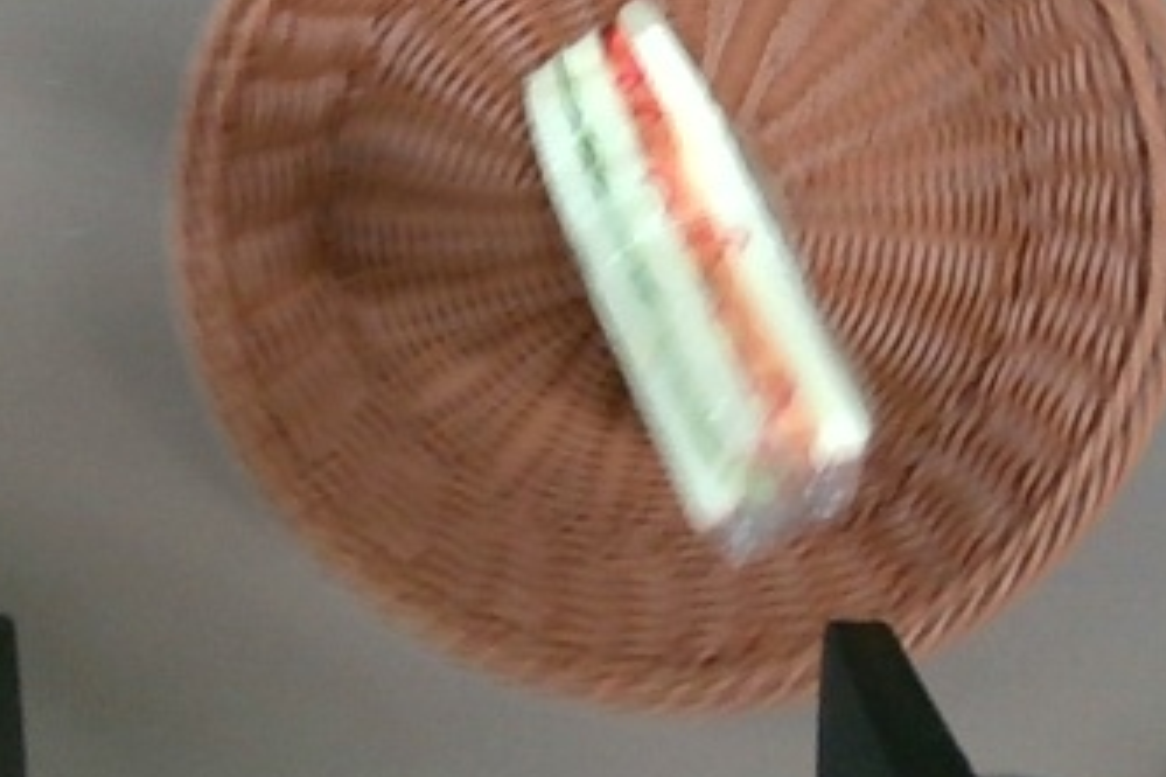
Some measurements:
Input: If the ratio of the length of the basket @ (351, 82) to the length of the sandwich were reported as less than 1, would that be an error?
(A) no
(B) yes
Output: (B)
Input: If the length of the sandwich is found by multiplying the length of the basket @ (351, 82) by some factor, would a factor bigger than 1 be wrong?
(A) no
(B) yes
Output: (B)
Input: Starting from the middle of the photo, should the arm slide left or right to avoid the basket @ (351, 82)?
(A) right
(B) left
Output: (A)
